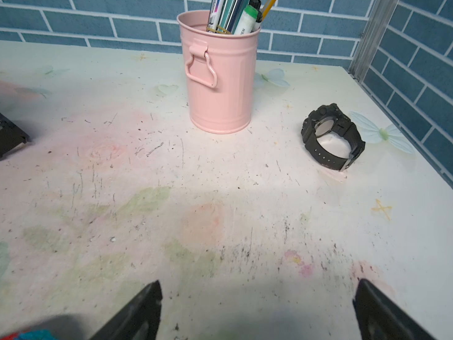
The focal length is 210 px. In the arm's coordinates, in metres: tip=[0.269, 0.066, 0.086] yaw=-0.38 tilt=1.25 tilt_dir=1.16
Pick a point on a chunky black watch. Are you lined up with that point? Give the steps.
Chunky black watch: pixel (328, 114)
Going straight down, the gripper lands at: (244, 328)
Error right in the picture: about 0.103 m
Error up in the picture: about 0.216 m
Picture right, in the arm's axes = (cos(yaw), sin(yaw)) = (cos(-0.38), sin(-0.38)) = (0.929, -0.371)
Picture up, in the arm's axes = (-sin(yaw), cos(yaw)) = (0.371, 0.929)
Move = error right * picture right + error up * picture up = 0.103 * (0.929, -0.371) + 0.216 * (0.371, 0.929) = (0.176, 0.162) m
New position = tip + move = (0.269, 0.066) + (0.176, 0.162) = (0.445, 0.228) m
Length of the move = sqrt(0.176^2 + 0.162^2) = 0.239 m
Lined up (within 0.02 m)? 0.239 >= 0.02, so no
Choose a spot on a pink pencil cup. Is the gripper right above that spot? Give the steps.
Pink pencil cup: pixel (219, 56)
Going straight down, the gripper lands at: (244, 328)
Error right in the picture: about -0.040 m
Error up in the picture: about 0.213 m
Picture right, in the arm's axes = (cos(yaw), sin(yaw)) = (cos(-0.38), sin(-0.38)) = (0.929, -0.371)
Picture up, in the arm's axes = (-sin(yaw), cos(yaw)) = (0.371, 0.929)
Move = error right * picture right + error up * picture up = -0.040 * (0.929, -0.371) + 0.213 * (0.371, 0.929) = (0.042, 0.213) m
New position = tip + move = (0.269, 0.066) + (0.042, 0.213) = (0.311, 0.279) m
Length of the move = sqrt(0.042^2 + 0.213^2) = 0.217 m
Lined up (within 0.02 m)? 0.217 >= 0.02, so no
